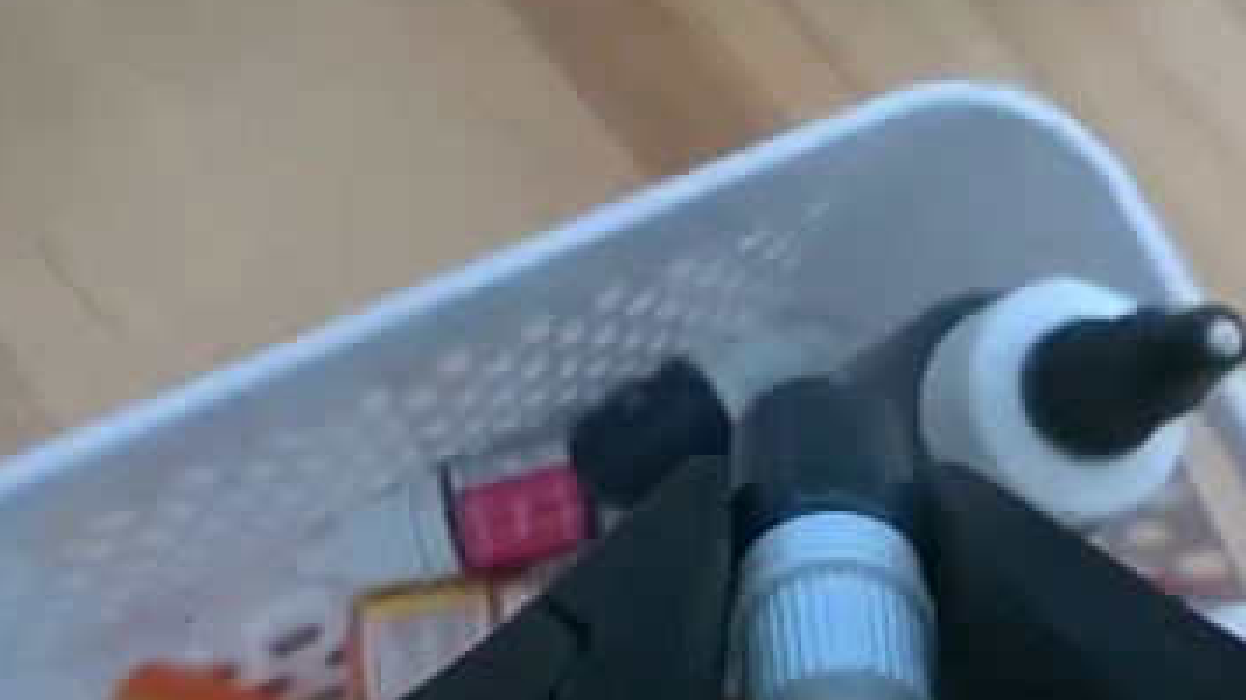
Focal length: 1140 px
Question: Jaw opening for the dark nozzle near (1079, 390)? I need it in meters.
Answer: 0.012 m

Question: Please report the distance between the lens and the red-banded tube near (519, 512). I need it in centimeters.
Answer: 18.1 cm

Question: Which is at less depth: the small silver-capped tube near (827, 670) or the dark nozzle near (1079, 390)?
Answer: the small silver-capped tube

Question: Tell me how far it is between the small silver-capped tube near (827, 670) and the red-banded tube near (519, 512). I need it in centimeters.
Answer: 10.8 cm

